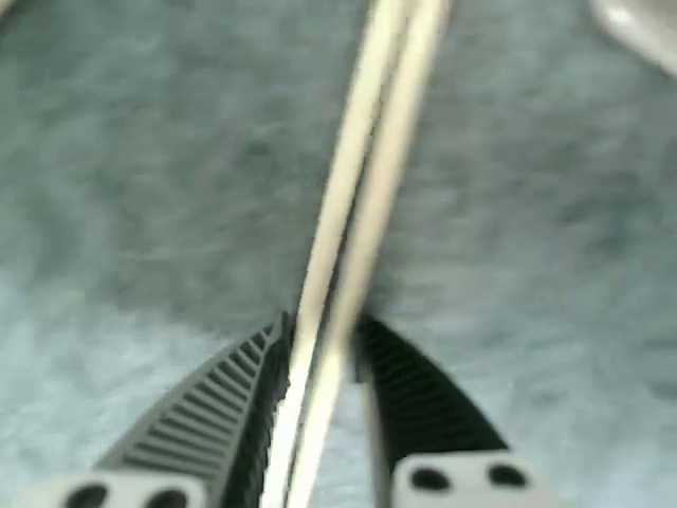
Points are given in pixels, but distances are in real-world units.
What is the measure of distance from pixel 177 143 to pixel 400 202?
2.16 inches

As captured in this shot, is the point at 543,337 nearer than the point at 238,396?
No

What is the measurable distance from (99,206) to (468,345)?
0.345ft

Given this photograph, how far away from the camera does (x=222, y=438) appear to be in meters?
0.09

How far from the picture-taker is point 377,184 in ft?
0.38

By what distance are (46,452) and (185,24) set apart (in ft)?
0.44

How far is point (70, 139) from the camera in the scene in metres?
0.11

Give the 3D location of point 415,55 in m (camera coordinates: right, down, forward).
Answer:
(0.018, -0.042, 0.103)

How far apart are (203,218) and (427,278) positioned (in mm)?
60

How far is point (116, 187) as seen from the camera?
11.6 cm

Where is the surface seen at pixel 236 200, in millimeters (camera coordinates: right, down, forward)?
(-23, -13, 121)

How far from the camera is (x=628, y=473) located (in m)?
0.18

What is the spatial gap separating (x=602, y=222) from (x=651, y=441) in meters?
0.10

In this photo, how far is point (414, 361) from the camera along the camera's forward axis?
0.351ft

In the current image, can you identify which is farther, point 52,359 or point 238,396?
point 52,359

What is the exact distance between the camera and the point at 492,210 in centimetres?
12.0

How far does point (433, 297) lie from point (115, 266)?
8.4cm

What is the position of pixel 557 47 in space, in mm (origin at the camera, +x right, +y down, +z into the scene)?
(49, -44, 103)

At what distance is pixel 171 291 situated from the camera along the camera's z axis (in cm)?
13.0

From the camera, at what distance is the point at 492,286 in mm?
130
